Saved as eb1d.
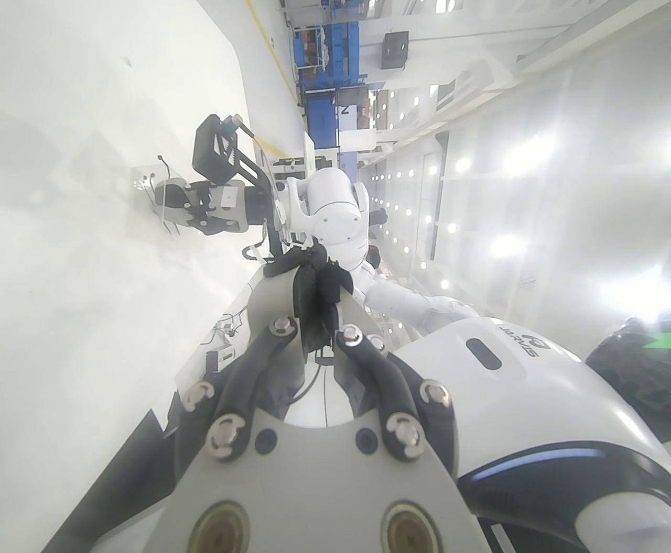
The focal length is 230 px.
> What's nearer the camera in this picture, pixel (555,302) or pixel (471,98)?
pixel (555,302)
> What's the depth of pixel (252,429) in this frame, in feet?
0.2 feet
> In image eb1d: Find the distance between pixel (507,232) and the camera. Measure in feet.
14.2 feet
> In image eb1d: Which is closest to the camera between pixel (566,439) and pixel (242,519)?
pixel (242,519)
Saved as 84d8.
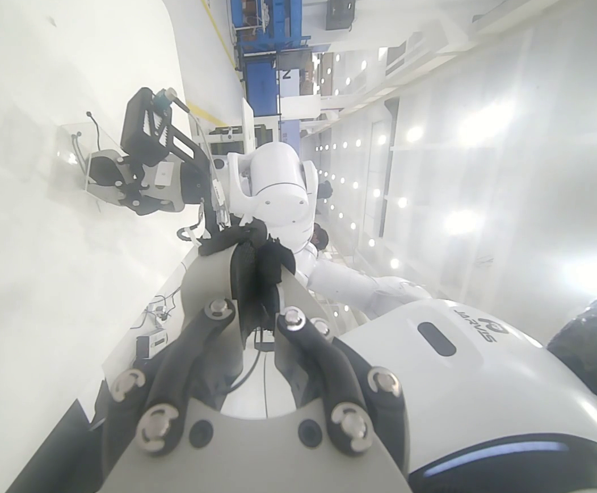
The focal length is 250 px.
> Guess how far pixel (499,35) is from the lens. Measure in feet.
13.9 feet
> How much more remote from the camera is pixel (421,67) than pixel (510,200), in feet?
2.6 feet
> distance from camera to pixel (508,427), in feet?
1.0 feet
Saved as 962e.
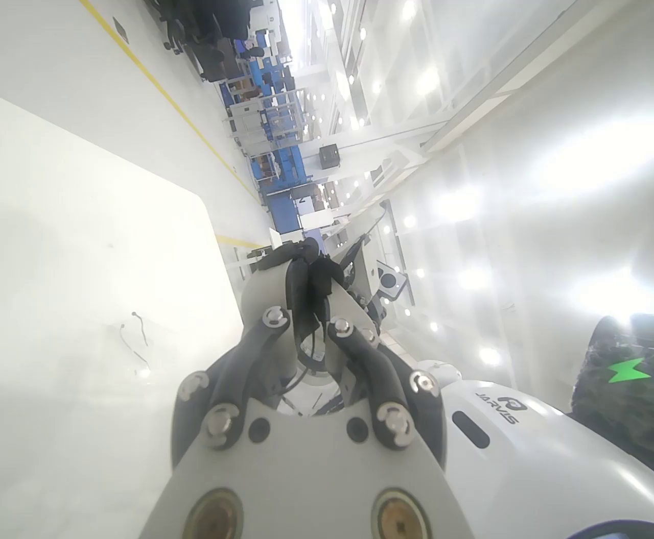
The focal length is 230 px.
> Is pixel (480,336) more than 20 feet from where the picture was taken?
no
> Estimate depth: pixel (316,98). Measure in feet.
18.9 feet
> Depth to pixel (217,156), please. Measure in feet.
11.4 feet
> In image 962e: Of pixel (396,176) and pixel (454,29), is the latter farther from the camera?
no
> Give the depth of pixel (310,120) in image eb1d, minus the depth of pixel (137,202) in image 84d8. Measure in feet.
15.9 feet
